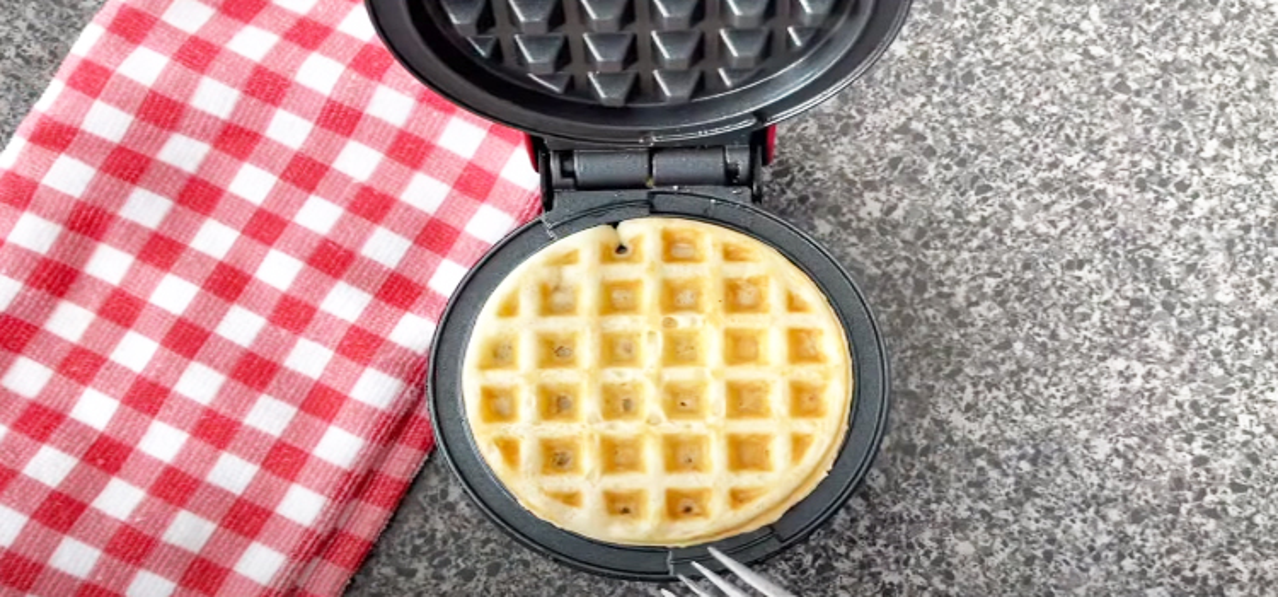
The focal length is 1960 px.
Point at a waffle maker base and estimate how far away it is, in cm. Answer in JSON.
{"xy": [660, 556], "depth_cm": 51.8}
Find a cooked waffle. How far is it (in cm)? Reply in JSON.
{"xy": [658, 382], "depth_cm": 51.8}
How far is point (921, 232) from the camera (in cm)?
58.3
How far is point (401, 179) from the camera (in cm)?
57.4
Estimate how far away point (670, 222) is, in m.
0.530
